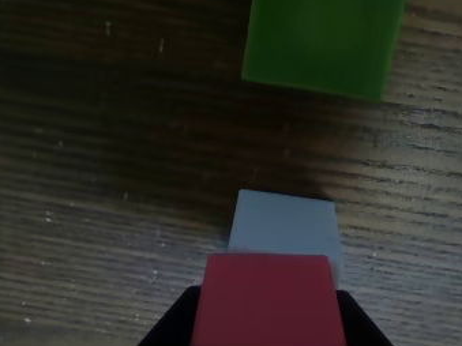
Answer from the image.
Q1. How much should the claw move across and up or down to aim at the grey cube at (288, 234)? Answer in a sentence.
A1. The gripper is lined up with the grey cube at (288, 234) once it moves 0.2 in right and 0.4 in up.

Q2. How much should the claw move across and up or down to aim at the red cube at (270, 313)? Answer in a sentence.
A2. The gripper is lined up with the red cube at (270, 313) once it moves 0.1 in right and 0.6 in up.

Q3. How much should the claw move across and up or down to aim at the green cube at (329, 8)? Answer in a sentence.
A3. The gripper is lined up with the green cube at (329, 8) once it moves 0.4 in right and 2.5 in up.

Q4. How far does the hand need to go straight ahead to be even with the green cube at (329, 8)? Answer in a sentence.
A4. The axial distance from the jaws to the green cube at (329, 8) is 0.3 in.

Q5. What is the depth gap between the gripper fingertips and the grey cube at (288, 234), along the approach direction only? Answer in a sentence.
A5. Along the tool axis, the grey cube at (288, 234) sits beyond the tool tip by 0.6 in.

